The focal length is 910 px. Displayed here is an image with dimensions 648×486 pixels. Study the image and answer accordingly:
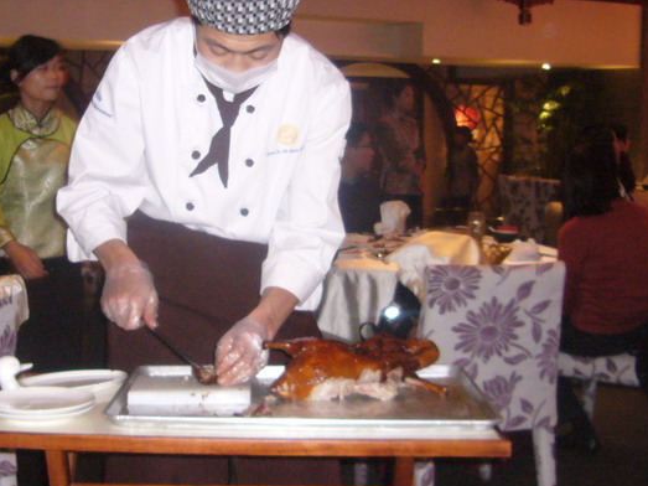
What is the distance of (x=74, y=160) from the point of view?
6.16ft

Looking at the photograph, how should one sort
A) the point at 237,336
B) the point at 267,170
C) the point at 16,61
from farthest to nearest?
the point at 16,61 > the point at 267,170 > the point at 237,336

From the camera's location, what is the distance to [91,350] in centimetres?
555

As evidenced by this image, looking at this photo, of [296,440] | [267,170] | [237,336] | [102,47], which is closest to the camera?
[296,440]

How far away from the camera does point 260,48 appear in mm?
1742

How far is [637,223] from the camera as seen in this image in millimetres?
4168

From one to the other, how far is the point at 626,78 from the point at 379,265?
7561 mm

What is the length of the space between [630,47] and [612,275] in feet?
24.1

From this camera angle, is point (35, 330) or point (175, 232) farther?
point (35, 330)

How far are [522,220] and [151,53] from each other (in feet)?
25.4

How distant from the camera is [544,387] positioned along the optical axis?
136 inches

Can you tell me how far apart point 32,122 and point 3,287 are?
4.24 feet

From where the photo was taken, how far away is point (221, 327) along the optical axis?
1880mm

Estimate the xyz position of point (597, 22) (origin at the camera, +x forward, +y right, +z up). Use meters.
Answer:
(10.50, 3.04, 2.45)

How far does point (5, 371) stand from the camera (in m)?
1.52

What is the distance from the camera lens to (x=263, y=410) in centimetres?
139

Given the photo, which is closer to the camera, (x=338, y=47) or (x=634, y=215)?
(x=634, y=215)

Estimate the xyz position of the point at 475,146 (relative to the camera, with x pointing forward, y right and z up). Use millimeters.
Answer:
(11004, 1775, 1135)

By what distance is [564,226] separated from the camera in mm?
4237

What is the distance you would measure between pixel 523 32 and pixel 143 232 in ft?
28.8

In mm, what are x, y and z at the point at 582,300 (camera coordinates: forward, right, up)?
(4187, 1152, -259)

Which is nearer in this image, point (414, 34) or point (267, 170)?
point (267, 170)

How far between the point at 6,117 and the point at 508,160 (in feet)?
27.2
